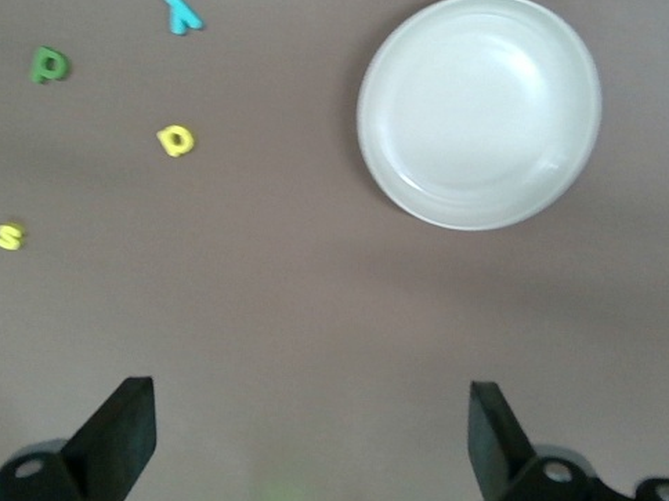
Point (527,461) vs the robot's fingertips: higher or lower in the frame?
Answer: lower
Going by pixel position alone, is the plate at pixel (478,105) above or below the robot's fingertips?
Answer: above
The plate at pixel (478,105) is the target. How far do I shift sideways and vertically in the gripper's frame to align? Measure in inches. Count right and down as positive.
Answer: (5, -4)
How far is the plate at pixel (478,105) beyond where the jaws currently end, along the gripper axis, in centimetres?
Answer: 31
